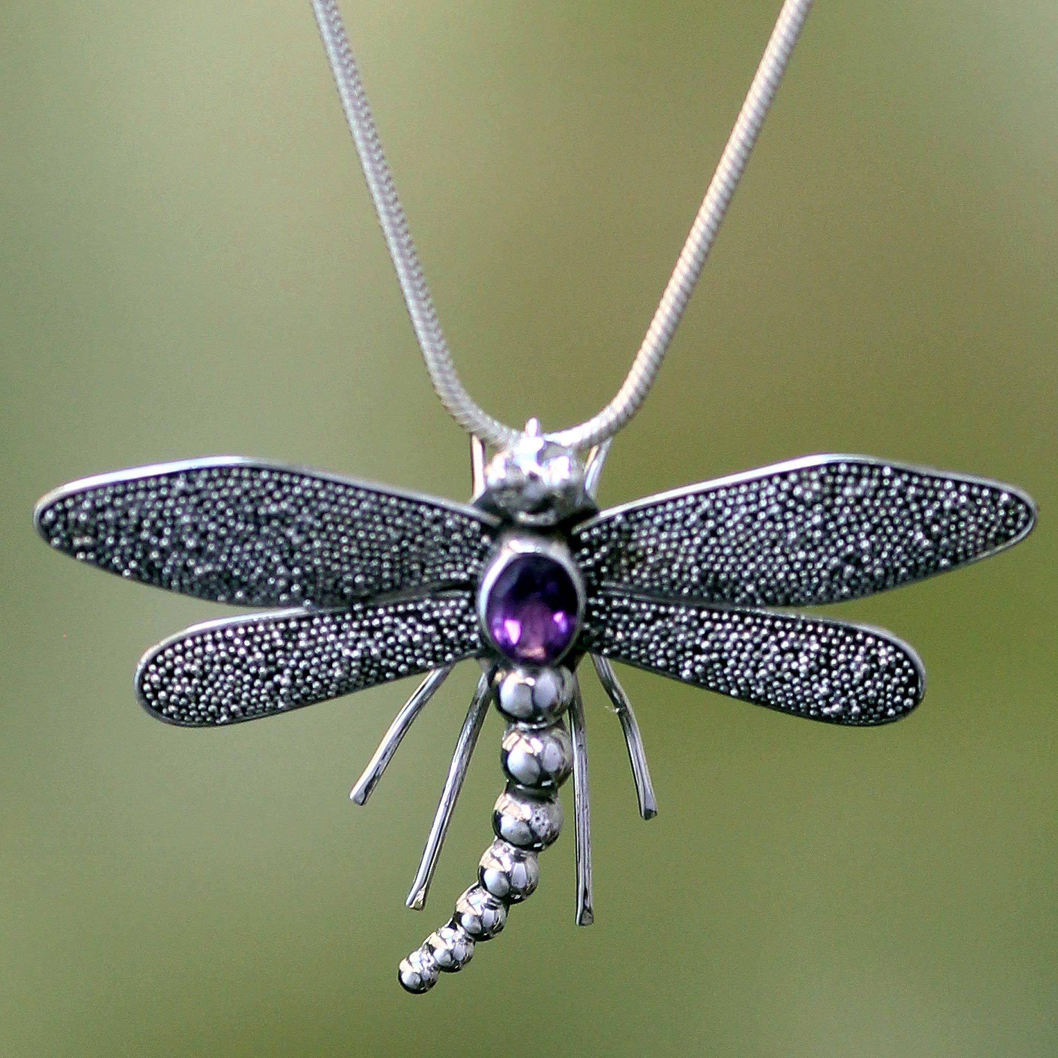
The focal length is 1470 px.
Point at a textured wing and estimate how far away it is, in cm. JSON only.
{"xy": [265, 534], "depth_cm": 8.8}
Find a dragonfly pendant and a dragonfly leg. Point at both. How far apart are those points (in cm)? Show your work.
Dragonfly pendant: pixel (525, 607), depth ≈ 8.9 cm
Dragonfly leg: pixel (582, 808), depth ≈ 9.6 cm
Offset in the image plane ≈ 1.4 cm
Depth offset = 9.6 - 8.9 = 0.7 cm
Distance = sqrt(offset in the image plane^2 + depth offset^2) = sqrt(1.4^2 + 0.7^2) = 1.6 cm
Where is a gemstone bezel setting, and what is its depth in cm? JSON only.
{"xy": [518, 555], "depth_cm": 8.8}
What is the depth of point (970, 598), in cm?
12.0
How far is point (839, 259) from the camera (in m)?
0.11
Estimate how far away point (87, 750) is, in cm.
11.8
